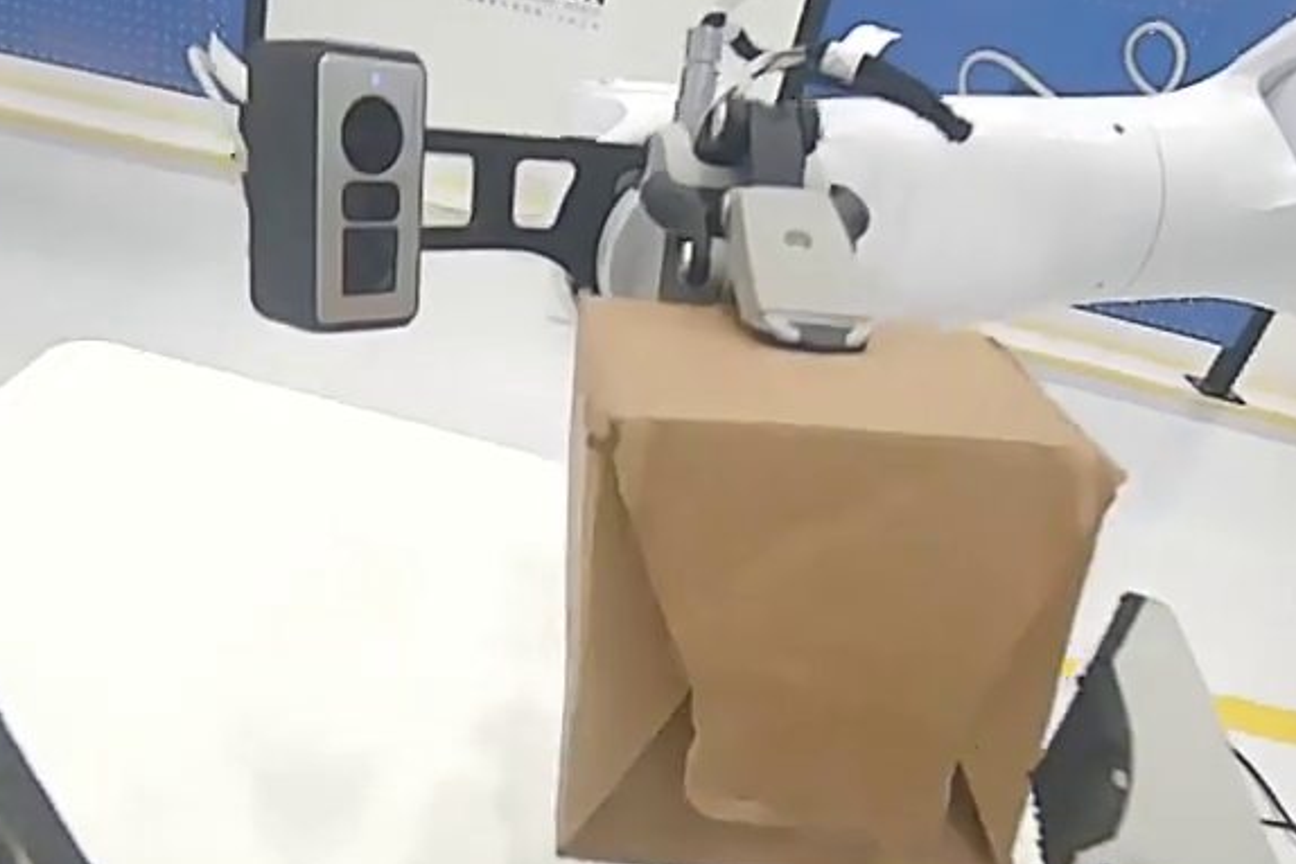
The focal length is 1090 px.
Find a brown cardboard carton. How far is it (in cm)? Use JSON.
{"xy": [829, 569], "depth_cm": 16.0}
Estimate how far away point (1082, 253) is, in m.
0.383
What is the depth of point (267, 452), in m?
0.621
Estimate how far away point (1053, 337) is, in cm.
314.9
